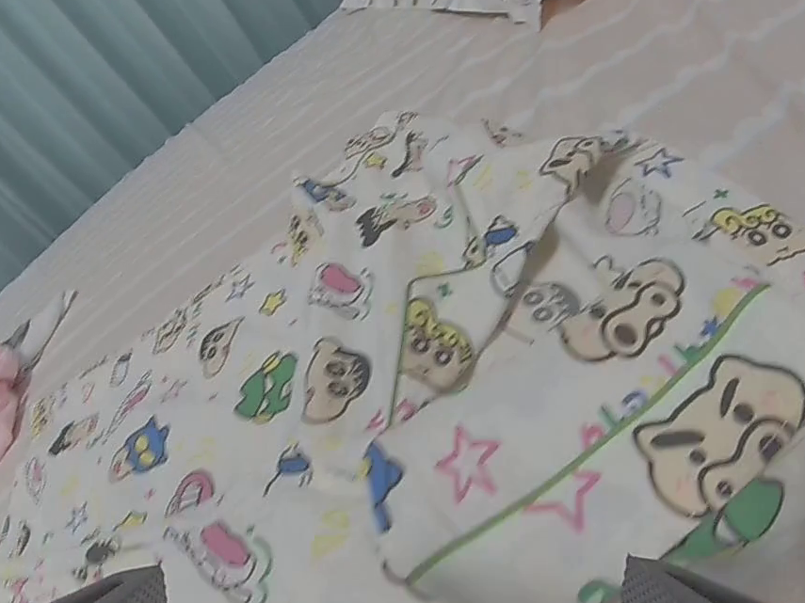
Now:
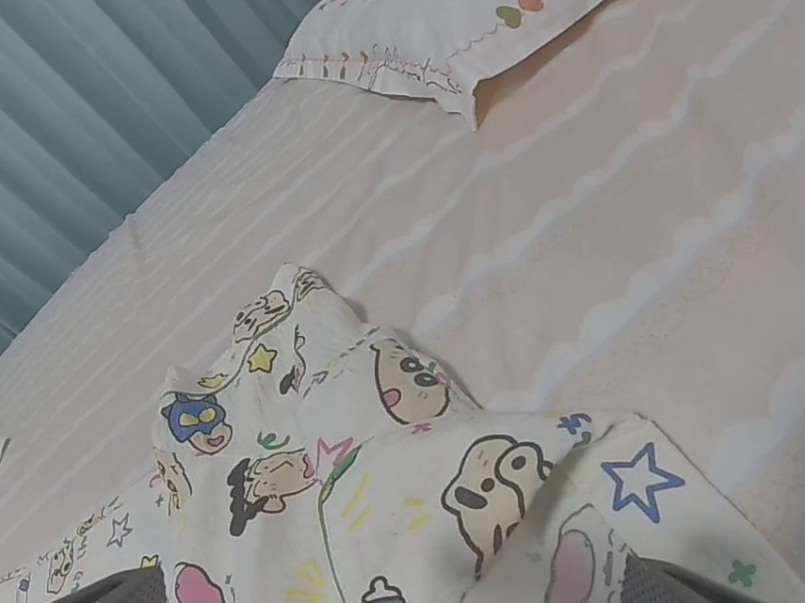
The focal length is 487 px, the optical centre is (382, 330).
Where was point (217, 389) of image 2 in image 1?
[335, 183]
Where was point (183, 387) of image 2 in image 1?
[309, 178]
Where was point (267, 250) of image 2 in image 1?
[362, 113]
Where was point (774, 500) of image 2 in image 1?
[738, 171]
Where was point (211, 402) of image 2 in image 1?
[333, 188]
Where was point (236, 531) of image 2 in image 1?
[367, 246]
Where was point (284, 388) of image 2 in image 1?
[396, 174]
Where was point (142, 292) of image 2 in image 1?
[225, 162]
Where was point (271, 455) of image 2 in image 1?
[392, 204]
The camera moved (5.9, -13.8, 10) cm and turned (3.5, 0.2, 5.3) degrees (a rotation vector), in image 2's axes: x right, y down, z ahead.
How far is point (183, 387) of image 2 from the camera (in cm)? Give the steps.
In image 1: (309, 178)
Lens distortion: too large to triangulate
Depth by eye ≈ 31.3 cm
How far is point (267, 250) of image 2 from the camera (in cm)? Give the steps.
In image 1: (362, 113)
Lens distortion: too large to triangulate
Depth by eye ≈ 43.7 cm
